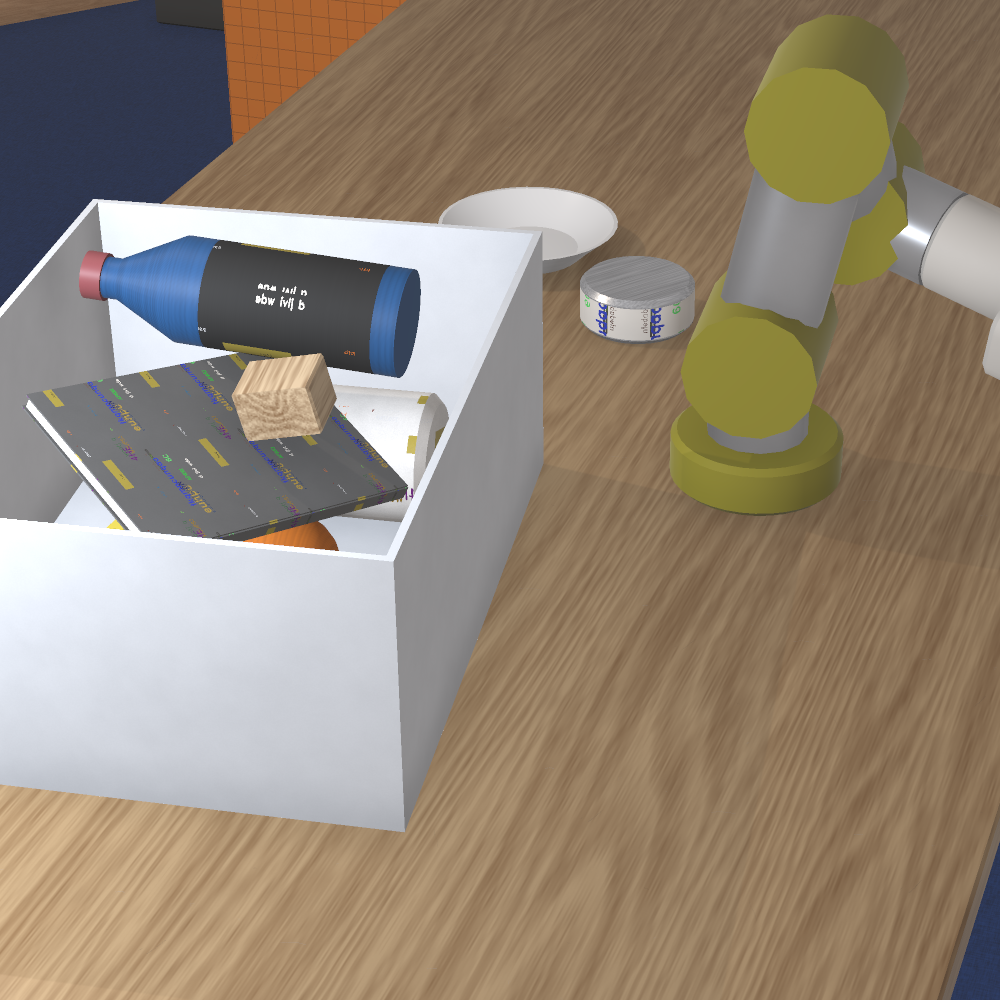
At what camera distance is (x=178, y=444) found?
140.2 cm

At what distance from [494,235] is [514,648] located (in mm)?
277

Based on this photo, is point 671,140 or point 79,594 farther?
point 671,140

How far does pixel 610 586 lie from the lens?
149.4 centimetres

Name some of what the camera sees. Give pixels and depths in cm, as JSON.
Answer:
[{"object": "book", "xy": [204, 456], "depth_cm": 140.3}, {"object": "can", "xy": [637, 299], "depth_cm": 175.9}]

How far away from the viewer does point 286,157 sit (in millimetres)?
2087

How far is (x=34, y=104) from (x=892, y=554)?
8.539 feet

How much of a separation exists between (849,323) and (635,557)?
14.46 inches

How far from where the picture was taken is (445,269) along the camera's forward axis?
5.123ft

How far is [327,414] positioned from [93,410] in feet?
0.448

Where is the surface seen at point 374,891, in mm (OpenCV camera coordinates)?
(-65, 202, 1248)

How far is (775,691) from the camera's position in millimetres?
1396

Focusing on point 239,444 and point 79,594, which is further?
point 239,444

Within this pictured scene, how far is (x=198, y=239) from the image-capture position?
1.489 m

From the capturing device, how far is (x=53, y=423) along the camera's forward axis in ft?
4.491

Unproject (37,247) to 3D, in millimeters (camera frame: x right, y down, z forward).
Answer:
(-644, -351, 3374)

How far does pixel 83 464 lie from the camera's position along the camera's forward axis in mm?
1358

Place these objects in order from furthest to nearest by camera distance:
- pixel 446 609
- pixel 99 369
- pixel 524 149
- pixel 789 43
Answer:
pixel 524 149, pixel 99 369, pixel 789 43, pixel 446 609
